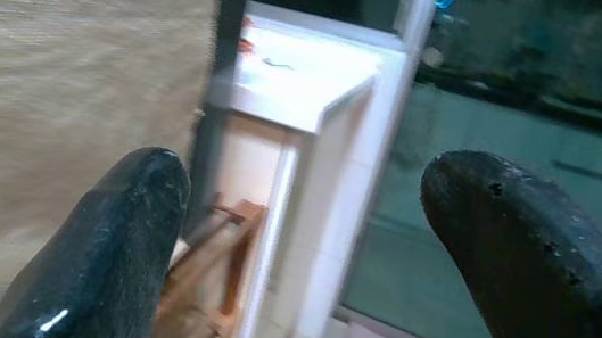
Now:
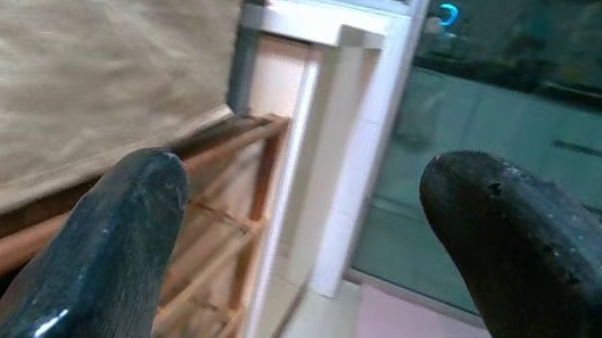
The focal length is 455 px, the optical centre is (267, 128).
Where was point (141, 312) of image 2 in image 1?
on the gripper
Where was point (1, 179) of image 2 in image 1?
out of view
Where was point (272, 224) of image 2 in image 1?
[250, 311]
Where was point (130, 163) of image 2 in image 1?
on the gripper
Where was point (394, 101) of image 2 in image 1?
[384, 133]
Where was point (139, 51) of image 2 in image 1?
hidden
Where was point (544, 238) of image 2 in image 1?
on the gripper
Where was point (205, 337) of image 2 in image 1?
out of view
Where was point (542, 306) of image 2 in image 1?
on the gripper
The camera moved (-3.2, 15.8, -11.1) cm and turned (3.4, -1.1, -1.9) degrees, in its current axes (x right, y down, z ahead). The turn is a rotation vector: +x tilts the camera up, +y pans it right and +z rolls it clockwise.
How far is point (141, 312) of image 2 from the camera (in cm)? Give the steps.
Match in image 1: it moves with the camera, so can't triangulate
Depth ≈ 7.3 cm
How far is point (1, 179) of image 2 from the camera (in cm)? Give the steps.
Match in image 1: out of view, so can't triangulate
Depth ≈ 27.2 cm
